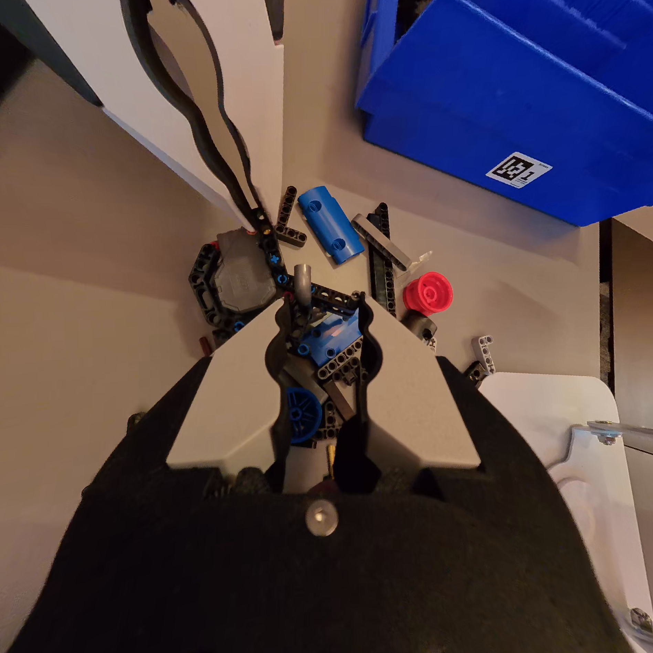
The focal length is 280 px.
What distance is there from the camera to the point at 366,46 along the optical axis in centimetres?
20.1

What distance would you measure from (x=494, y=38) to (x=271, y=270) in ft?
0.565

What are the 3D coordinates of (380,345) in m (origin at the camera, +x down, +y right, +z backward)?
(0.007, 0.019, -0.098)

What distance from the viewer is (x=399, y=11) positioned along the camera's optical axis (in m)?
0.246

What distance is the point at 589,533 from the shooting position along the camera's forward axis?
0.219m

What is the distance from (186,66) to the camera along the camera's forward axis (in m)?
0.195

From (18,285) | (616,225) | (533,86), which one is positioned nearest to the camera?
(18,285)

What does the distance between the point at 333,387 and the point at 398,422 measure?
4.40 inches

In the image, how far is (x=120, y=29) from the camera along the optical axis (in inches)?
3.07

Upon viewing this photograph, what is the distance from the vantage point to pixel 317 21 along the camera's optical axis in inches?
9.47

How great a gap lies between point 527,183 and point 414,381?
271mm

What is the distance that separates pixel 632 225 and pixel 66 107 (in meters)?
0.554

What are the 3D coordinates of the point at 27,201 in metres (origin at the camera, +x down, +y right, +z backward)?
(-0.069, -0.165, -0.152)

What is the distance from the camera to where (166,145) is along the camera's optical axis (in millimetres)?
100

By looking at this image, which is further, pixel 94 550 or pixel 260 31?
pixel 260 31

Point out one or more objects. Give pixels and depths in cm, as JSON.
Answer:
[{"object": "white plate", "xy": [549, 424], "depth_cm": 23.6}, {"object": "beam", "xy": [271, 252], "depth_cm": 14.1}, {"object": "blue curved panel", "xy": [330, 230], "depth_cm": 19.7}, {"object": "blue bin", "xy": [495, 84], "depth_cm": 17.2}, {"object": "lego assembly", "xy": [334, 335], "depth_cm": 18.5}, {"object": "red wheel", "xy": [428, 294], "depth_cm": 21.2}]

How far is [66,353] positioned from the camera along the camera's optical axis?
0.480 feet

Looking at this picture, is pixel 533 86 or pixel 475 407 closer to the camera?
pixel 475 407
